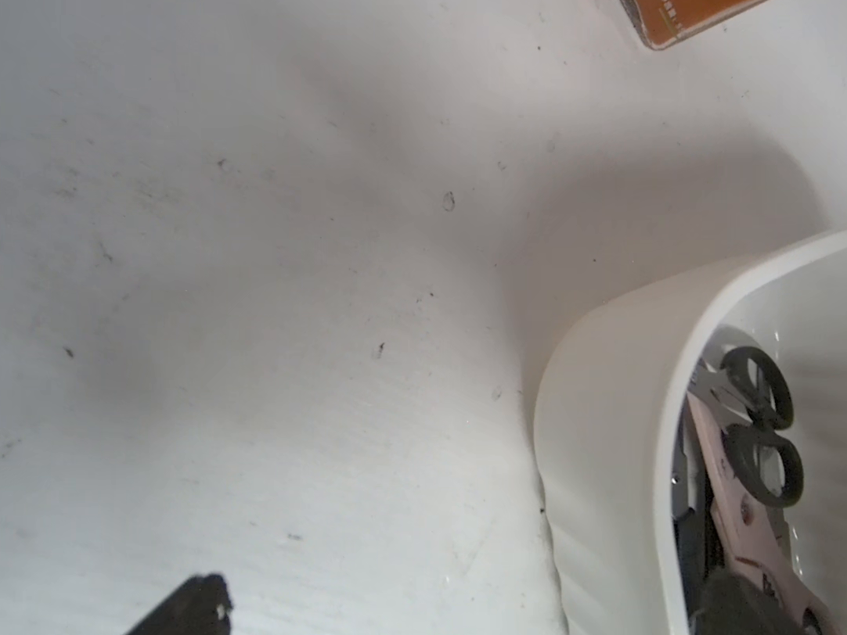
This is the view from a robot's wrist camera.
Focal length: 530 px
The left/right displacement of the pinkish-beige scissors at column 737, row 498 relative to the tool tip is 95 mm to the right.
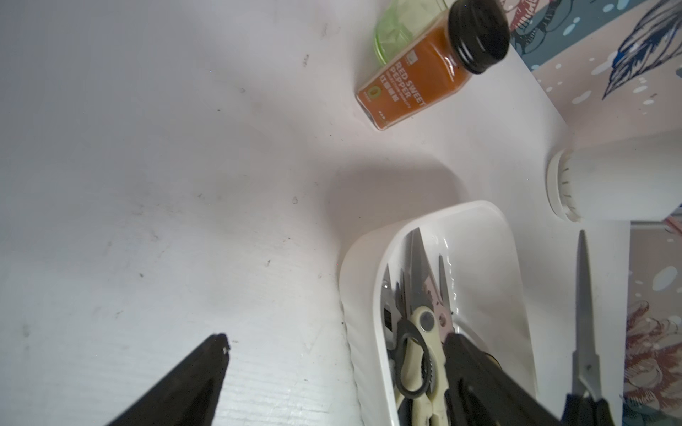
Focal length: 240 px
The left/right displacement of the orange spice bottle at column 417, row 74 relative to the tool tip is 56 mm to the right.
